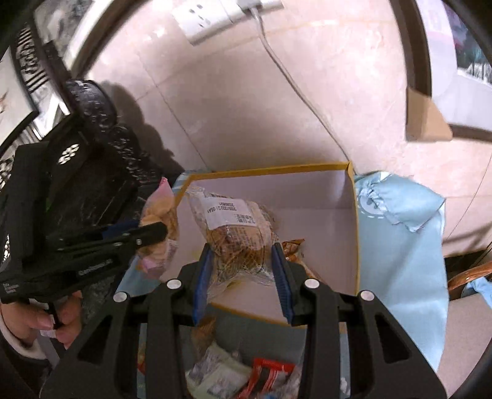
The z-distance from the camera to the white label at (x=221, y=211) is 0.12 m.
The z-distance from the camera to the light blue cloth at (x=400, y=214) is 0.26 m.
The z-distance from the camera to the yellow-rimmed box is 0.34 m.
The span of the white label at (x=221, y=211) from edge to edge is 0.03 m.
